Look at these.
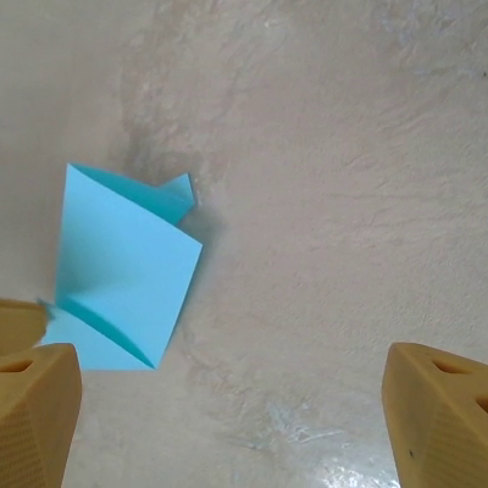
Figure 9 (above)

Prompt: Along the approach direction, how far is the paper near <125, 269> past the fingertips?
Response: 16.9 cm

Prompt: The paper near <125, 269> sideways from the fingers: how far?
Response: left by 6.6 cm

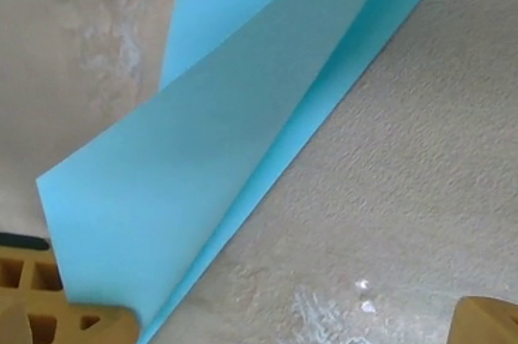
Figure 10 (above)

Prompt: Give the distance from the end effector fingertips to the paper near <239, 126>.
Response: 4.5 cm

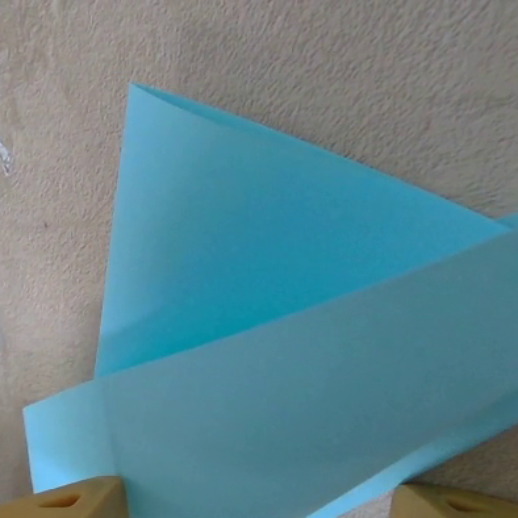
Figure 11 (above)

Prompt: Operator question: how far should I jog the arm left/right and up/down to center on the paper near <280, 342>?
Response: right by 0.2 cm / up by 3.2 cm

